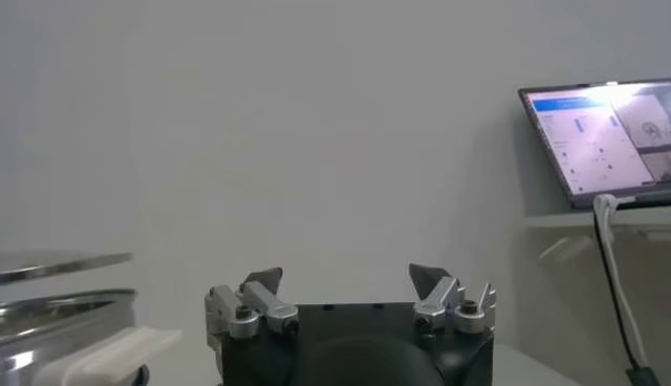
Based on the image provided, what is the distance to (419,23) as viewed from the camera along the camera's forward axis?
2.194ft

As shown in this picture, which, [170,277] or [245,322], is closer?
[245,322]

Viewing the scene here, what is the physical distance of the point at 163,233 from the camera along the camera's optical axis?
597 mm

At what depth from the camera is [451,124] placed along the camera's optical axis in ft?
2.17

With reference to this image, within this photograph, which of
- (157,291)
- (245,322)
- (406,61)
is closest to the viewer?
(245,322)

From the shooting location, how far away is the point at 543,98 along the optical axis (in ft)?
2.15

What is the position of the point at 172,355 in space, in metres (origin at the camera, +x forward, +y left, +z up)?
(0.578, 0.279, -0.263)

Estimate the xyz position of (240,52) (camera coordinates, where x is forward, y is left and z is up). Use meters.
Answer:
(0.621, 0.176, 0.264)

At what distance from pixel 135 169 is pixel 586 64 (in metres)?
0.91

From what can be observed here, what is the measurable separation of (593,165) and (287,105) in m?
0.56

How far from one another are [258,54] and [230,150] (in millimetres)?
184

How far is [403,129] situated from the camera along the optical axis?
0.65 metres

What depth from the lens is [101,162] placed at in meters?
0.59

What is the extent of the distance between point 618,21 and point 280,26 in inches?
28.37

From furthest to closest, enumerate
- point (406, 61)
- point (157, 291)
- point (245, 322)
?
point (406, 61) > point (157, 291) > point (245, 322)

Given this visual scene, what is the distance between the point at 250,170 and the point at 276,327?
0.50 metres

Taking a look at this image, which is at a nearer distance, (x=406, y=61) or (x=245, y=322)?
(x=245, y=322)

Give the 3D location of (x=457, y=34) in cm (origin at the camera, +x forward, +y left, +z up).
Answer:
(67.9, -23.7, 32.6)

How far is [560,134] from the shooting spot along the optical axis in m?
0.63

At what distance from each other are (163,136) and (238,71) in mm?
176

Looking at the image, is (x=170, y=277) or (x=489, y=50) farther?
(x=489, y=50)

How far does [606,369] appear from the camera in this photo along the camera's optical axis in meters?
0.64

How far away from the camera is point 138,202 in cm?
59.4
